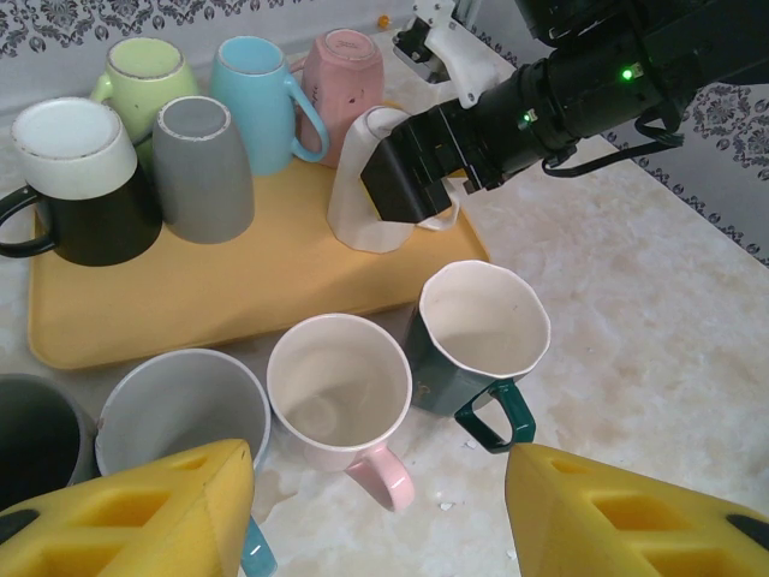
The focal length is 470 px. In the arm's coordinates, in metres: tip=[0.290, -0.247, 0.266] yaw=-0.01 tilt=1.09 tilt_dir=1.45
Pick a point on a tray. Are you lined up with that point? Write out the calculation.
Tray: pixel (180, 293)
Spot straight below the gripper: (295, 575)
Gap right in the picture ≈ -0.112 m
Gap up in the picture ≈ 0.194 m
Picture right, in the arm's axes = (cos(yaw), sin(yaw)) = (cos(-0.01), sin(-0.01)) = (1.000, -0.010)
Picture up, in the arm's axes = (-sin(yaw), cos(yaw)) = (0.010, 1.000)
Move = gap right * picture right + gap up * picture up = -0.112 * (1.000, -0.010) + 0.194 * (0.010, 1.000) = (-0.110, 0.195) m
New position = tip + move = (0.290, -0.247) + (-0.110, 0.195) = (0.180, -0.052) m
Length of the move = sqrt((-0.110)^2 + 0.195^2) = 0.224 m
Lined up (within 0.02 m)? 0.224 >= 0.02, so no
